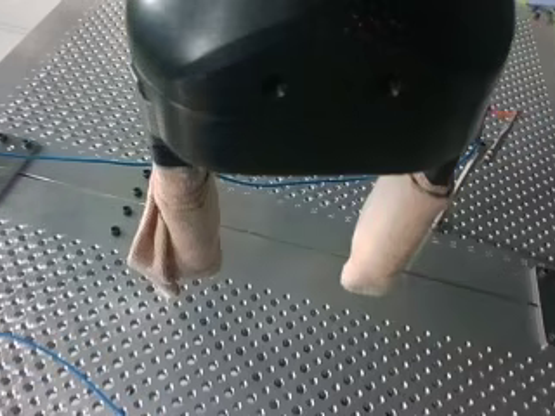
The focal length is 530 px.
camera-to-point at (156,314) distance = 485mm.
depth of the point at (108,49) = 756mm.
the point at (495,200) distance from lens = 658mm.
the point at (97,396)–the point at (156,314) distance = 88mm.
